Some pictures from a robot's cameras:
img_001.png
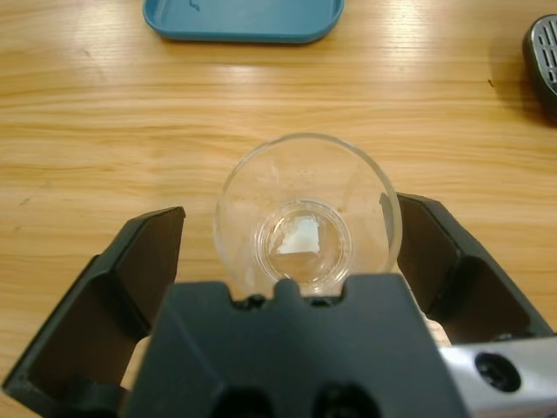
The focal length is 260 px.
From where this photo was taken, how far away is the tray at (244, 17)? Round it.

22 cm

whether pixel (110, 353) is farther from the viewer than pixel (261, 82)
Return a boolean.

False

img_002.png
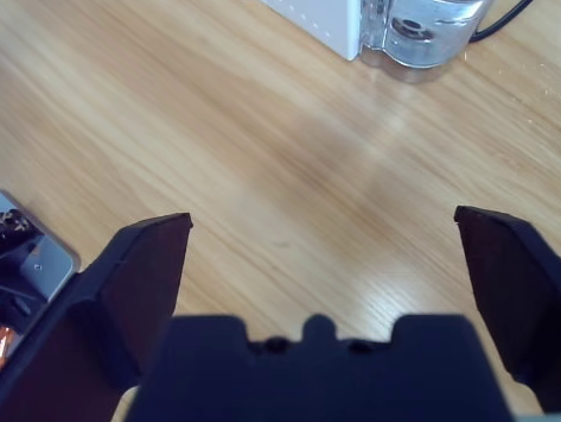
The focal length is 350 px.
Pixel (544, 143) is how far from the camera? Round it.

26 cm

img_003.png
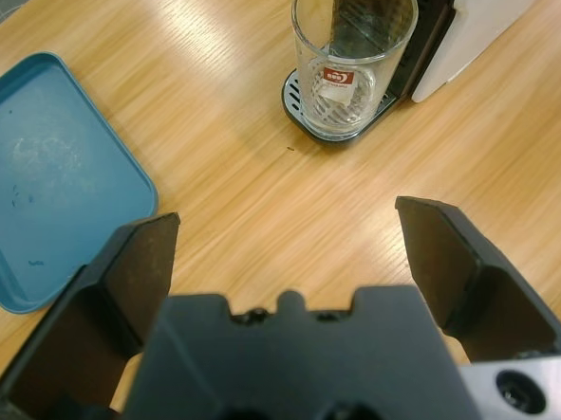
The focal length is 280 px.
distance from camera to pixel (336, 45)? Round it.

26 cm

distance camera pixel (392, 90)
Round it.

25 cm

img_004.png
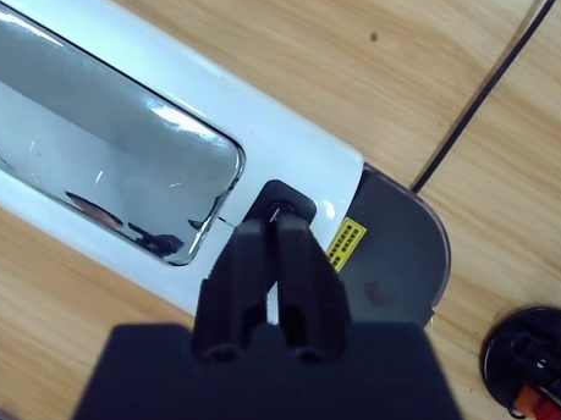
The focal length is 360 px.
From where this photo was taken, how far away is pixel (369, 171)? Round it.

18 cm

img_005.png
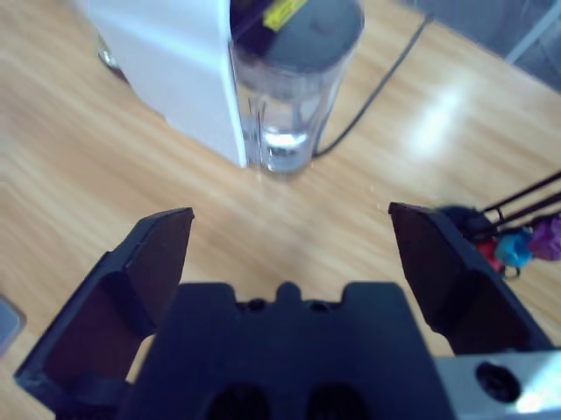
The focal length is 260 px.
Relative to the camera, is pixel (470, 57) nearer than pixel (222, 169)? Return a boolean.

False

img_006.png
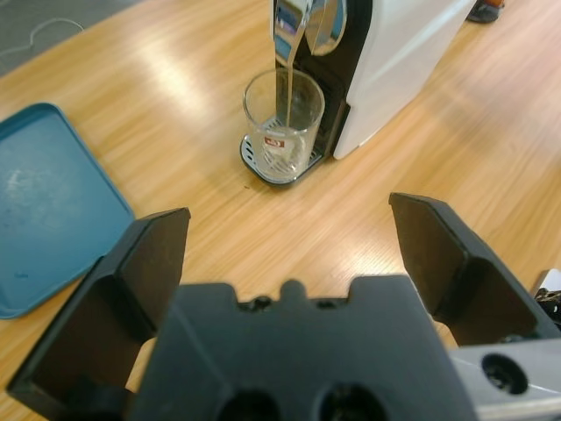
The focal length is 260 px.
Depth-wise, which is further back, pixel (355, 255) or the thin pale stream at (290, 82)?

Pixel (355, 255)

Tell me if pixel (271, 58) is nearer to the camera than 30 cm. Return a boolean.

False

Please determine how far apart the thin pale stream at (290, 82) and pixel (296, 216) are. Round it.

14 cm

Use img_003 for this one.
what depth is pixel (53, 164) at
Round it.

28 cm

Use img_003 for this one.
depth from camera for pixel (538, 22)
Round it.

29 cm

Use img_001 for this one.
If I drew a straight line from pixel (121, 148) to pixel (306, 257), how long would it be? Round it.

17 cm

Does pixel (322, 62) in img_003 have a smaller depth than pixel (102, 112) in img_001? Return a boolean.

True

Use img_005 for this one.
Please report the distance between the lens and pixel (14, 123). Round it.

33 cm

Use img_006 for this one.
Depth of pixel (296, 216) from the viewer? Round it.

31 cm

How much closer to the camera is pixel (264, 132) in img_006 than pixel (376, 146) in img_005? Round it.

14 cm

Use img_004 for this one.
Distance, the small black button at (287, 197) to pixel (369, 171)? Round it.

7 cm

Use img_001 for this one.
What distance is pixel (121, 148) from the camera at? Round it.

21 cm

